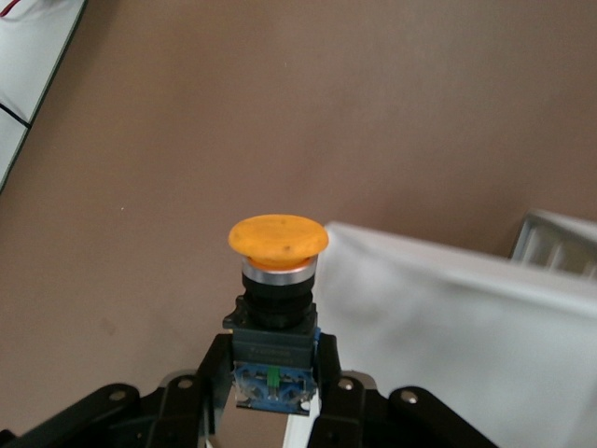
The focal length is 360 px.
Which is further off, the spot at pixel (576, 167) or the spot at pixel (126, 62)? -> spot at pixel (126, 62)
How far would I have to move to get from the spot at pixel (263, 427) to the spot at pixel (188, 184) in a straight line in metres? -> 0.404
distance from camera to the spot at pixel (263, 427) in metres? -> 0.580
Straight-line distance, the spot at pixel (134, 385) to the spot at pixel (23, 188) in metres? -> 0.383
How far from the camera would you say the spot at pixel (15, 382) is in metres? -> 0.708
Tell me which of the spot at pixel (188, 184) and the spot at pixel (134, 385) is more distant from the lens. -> spot at pixel (134, 385)
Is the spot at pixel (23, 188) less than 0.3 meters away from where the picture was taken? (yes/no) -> no
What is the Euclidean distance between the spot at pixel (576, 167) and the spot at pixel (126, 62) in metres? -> 0.577
